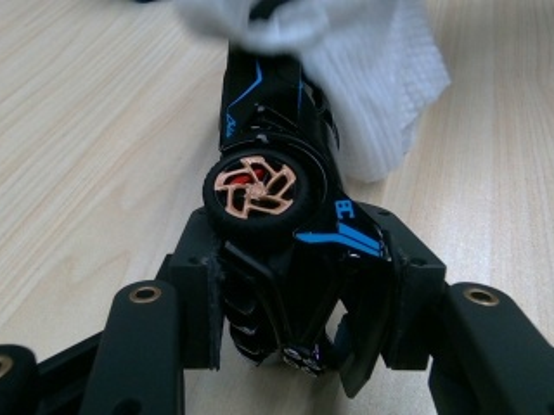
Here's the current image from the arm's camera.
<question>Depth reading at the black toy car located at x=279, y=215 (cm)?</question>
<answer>7.9 cm.</answer>
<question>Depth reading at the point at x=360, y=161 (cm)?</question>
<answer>15.0 cm.</answer>
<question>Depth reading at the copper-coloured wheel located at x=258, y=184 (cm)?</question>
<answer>8.3 cm.</answer>
